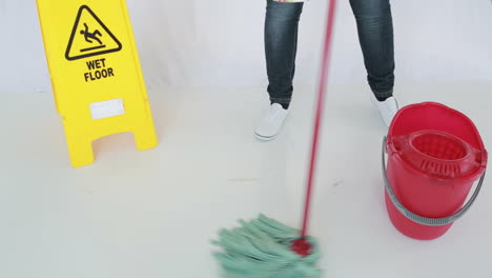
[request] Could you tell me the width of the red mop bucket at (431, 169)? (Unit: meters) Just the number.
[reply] 0.276
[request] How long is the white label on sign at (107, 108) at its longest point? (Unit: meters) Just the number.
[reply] 0.105
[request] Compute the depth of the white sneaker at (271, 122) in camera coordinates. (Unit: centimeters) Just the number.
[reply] 231.8
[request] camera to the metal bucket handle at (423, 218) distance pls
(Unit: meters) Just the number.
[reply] 1.818
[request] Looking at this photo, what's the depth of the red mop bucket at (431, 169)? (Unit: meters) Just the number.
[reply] 1.757
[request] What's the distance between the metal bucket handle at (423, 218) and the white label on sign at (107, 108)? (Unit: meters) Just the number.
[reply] 1.023
